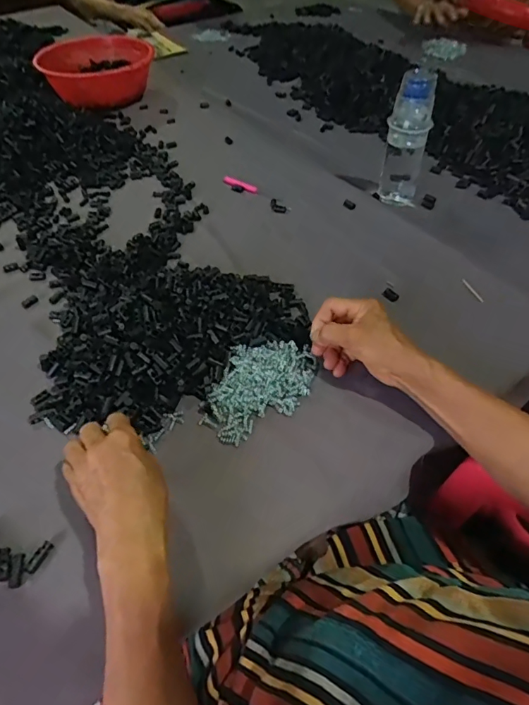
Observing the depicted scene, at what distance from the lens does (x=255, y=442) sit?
453mm

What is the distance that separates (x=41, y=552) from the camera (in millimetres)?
378

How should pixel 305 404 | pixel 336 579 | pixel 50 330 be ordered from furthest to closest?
pixel 50 330
pixel 305 404
pixel 336 579

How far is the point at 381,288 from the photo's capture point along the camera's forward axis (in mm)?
608

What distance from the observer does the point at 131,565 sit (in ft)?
1.050

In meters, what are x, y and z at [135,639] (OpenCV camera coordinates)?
(-0.082, 0.182, 0.295)

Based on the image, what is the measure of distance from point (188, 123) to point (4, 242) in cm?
45.3

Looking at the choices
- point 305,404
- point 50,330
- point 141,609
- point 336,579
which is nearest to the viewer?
point 141,609

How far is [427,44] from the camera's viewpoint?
50.56 inches

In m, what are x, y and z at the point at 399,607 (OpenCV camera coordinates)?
(0.095, 0.179, 0.327)

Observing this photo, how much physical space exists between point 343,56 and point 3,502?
1.131 metres

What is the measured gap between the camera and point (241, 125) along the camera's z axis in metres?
0.922

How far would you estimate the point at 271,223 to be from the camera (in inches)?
27.38

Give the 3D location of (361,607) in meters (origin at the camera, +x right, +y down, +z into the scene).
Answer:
(0.071, 0.188, 0.342)

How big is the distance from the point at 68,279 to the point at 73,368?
174 mm

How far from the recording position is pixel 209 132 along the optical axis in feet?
2.966

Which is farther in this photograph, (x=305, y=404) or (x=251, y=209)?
(x=251, y=209)

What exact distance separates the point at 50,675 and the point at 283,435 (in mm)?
262

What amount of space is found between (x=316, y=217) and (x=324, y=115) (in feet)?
1.330

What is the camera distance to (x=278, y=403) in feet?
1.553

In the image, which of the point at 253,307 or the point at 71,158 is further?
the point at 71,158

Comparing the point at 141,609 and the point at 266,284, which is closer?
the point at 141,609

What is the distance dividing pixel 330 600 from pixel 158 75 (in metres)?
1.138
